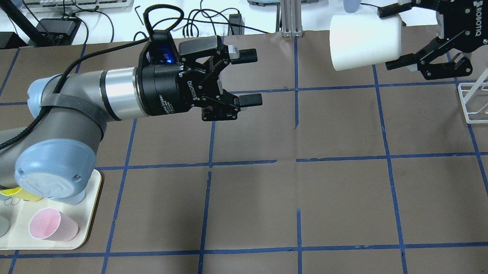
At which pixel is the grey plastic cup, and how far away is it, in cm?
(2, 220), 82.7 cm
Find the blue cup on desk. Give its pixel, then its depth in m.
(350, 6), 1.179 m
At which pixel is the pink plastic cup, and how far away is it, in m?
(47, 223), 0.805 m
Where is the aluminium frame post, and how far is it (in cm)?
(291, 10), 97.1 cm
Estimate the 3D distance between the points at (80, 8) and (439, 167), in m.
1.46
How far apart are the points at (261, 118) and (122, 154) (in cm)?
40.9
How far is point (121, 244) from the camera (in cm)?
81.5
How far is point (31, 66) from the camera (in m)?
1.09
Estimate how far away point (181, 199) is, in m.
0.86
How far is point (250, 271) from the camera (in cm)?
76.9
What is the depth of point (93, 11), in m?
1.29
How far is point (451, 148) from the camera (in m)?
0.87
